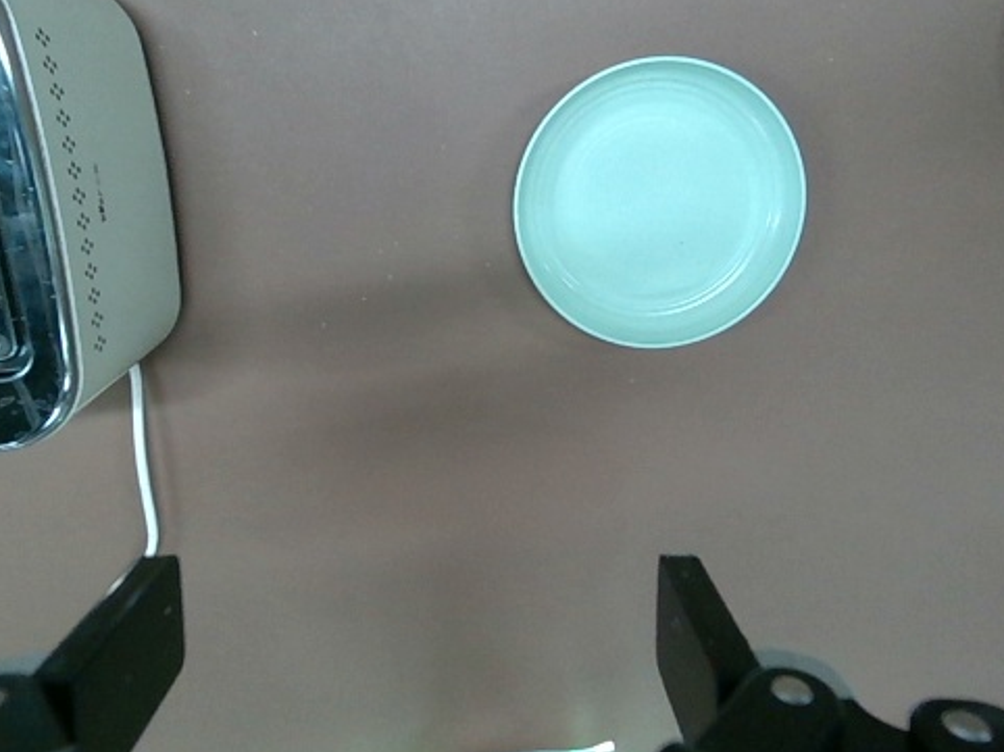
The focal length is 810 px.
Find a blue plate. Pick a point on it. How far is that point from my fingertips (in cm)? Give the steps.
Where the fingertips would meet: at (422, 572), depth ≈ 16.4 cm
Blue plate: at (659, 196), depth ≈ 56.3 cm
Ahead = object depth − fingertip depth = 56.3 − 16.4 = 39.9 cm
Right of the fingertips ≈ 14.0 cm
Down from the fingertips ≈ -11.1 cm
Straight-line distance = √(ahead² + right² + down²) = √(39.9² + 14.0² + (-11.1)²) = 43.7 cm
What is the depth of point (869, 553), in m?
0.632
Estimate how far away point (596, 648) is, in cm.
64.5
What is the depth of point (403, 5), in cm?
53.6
